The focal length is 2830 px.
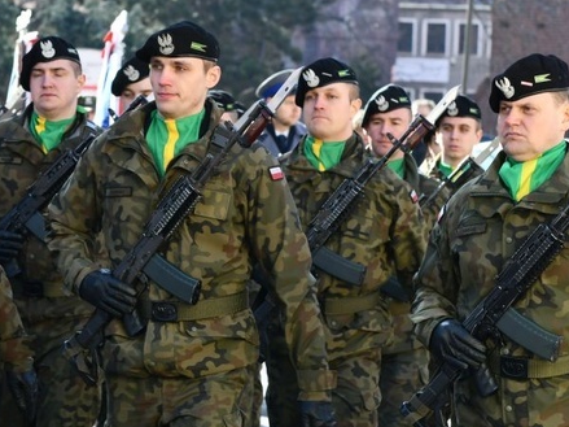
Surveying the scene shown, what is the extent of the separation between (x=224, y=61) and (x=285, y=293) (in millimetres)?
57816

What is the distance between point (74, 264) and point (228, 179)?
0.70 metres

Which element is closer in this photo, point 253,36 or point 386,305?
point 386,305

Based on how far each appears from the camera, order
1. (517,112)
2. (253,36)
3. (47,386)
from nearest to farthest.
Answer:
(517,112) < (47,386) < (253,36)

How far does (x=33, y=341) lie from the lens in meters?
13.0

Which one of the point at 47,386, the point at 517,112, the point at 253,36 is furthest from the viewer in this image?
the point at 253,36

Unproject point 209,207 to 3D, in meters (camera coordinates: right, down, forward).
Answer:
(-0.27, -0.02, 10.14)

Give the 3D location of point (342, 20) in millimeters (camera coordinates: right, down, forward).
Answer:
(1563, -5178, 75984)

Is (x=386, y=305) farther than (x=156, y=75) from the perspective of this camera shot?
Yes

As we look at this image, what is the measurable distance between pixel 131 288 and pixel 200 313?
0.86 ft

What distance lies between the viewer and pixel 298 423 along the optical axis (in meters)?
12.8

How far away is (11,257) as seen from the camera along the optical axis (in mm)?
13122

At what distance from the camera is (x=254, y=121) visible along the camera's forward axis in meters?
10.2

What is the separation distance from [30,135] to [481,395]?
14.9 feet

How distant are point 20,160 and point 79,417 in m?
1.64

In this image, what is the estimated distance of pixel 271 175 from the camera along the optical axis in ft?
33.9

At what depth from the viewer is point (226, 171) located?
10232 mm

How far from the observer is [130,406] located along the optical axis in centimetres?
1006

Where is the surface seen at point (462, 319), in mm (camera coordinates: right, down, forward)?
(609, 364, 9730)

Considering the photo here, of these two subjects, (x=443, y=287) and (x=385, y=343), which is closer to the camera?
(x=443, y=287)

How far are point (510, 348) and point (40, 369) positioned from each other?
12.7 feet

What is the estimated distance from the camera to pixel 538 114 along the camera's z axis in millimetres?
9685

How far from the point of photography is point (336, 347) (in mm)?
12738
